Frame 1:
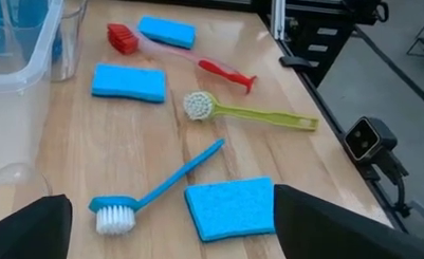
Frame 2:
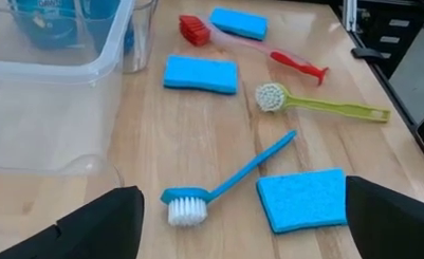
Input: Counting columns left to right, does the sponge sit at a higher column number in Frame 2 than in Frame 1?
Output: yes
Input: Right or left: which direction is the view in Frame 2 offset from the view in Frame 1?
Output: left
